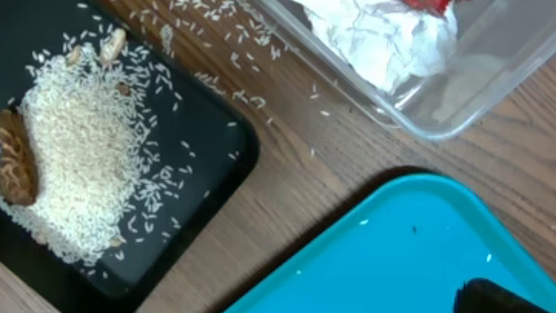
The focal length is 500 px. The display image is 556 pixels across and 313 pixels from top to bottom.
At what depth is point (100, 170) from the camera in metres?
0.36

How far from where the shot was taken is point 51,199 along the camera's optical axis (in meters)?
0.36

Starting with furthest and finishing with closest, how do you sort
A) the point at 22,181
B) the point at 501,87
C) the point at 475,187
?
the point at 475,187, the point at 22,181, the point at 501,87

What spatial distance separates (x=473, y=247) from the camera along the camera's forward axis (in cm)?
37.6

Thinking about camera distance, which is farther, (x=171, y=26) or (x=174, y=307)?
(x=174, y=307)

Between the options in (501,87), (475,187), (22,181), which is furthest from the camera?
(475,187)

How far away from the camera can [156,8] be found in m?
0.35

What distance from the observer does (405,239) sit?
374mm

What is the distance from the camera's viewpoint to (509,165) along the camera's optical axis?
37.3 centimetres

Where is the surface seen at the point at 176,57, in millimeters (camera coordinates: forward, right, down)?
(357, -75, -72)

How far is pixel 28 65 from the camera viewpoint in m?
0.35

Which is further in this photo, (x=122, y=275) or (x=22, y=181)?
(x=122, y=275)

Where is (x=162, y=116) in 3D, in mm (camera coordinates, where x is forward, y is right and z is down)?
(359, -85, -29)

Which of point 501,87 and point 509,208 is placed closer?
point 501,87

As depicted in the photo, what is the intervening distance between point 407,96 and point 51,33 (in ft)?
0.85

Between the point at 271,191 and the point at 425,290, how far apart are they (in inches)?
5.15

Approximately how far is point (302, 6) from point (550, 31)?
13.9 cm

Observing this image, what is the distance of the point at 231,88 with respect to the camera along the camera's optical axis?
36.0 centimetres

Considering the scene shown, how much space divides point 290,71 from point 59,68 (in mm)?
170

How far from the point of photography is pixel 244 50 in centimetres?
35.7

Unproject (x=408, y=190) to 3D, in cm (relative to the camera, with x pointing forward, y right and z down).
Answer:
(36.8, 9.1, 2.3)

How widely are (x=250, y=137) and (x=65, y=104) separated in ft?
0.46

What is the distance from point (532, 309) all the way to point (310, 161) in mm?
285
